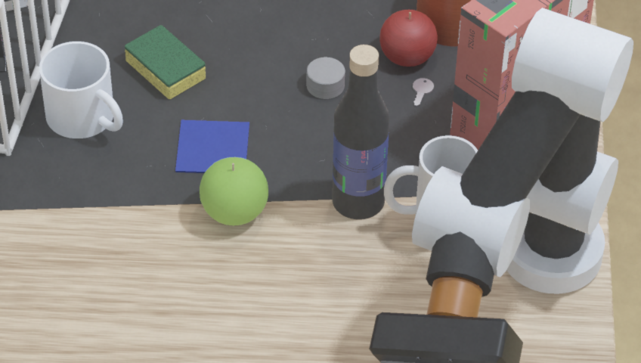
(1) How far does the bottle seen at [360, 140] lie from the point of view of this shot?
Solution: around 2.13 metres
(2) Does the gap between the lens and the sponge seen at [165, 61] exceed 4.5 metres? Yes or no?
Solution: no
(3) The bottle seen at [360, 140] from the sponge seen at [165, 61], distance?
Solution: around 0.33 metres
(4) Please report the distance between the lens and pixel [120, 305].
Solution: around 2.15 metres
(5) Please determine how far apart the key seen at [422, 89] and pixel [35, 60] are.
Solution: around 0.46 metres
(6) Tell me the distance from the viewpoint to the key seen at [422, 89].
Solution: around 2.36 metres
(7) Pixel [620, 200] or the tile seen at [209, 144], which one's closer?
Solution: the tile seen at [209, 144]
(8) What depth does the camera see pixel [355, 348] at?
Solution: around 2.11 metres
